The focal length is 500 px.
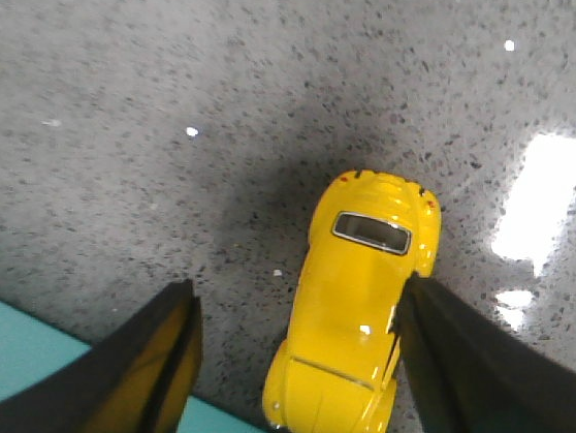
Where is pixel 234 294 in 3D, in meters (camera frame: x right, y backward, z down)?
(-0.023, -0.219, 0.033)

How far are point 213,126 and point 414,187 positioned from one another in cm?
9.1

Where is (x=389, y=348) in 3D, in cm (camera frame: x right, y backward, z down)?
(3.3, -16.7, 4.3)

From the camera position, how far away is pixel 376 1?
0.198m

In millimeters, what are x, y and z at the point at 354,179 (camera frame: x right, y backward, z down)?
(24, -184, -14)

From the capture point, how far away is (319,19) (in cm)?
20.4

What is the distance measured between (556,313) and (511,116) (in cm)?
7.4

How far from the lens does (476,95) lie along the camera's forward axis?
19.0cm

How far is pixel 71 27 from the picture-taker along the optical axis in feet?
0.769

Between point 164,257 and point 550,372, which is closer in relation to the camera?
point 550,372

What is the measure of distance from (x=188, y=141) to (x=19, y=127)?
0.088m

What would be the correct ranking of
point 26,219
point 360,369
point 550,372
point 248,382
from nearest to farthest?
point 550,372
point 360,369
point 248,382
point 26,219

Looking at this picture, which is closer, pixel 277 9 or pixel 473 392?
pixel 473 392

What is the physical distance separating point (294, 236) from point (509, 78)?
4.04 inches

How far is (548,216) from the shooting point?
0.610 feet

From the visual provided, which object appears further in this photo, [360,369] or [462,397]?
[360,369]

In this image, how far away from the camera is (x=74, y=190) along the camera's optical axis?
23.7 centimetres

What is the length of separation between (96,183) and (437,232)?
0.152 metres

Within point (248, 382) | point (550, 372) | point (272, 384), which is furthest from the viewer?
point (248, 382)

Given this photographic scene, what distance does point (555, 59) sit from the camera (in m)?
0.183

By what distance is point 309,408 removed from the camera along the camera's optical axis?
17.5 cm

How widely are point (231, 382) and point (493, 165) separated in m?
0.139

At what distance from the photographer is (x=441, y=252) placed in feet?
0.643
